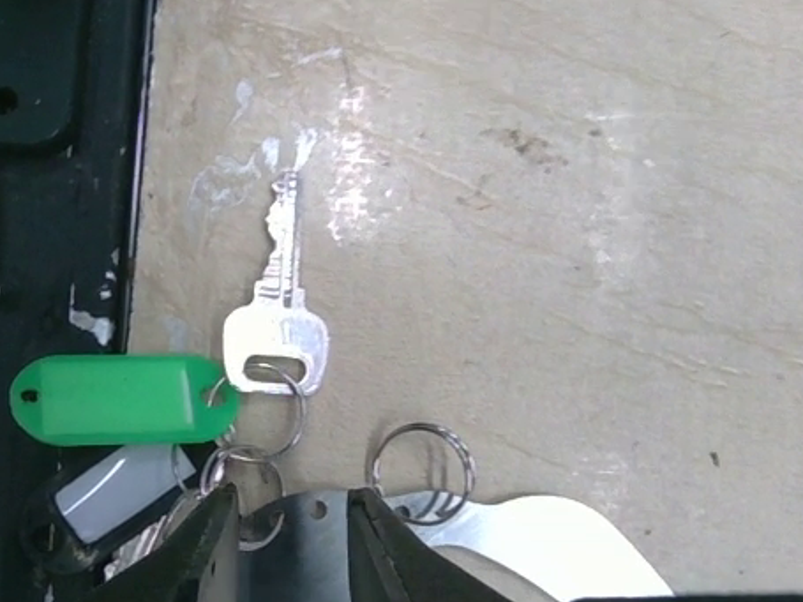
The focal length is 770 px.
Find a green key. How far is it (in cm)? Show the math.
Position in the image: (89, 399)
Edge pixels: (11, 400), (239, 400)
Apparent size = 239 - 11 = 228 px
Actual size ~ 4.9 cm
Distance = focal length * actual size / apparent size = 770 * 4.9 / 228 = 16.5 cm
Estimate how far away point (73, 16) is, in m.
0.174
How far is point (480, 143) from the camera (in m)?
0.185
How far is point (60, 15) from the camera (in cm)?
17.4
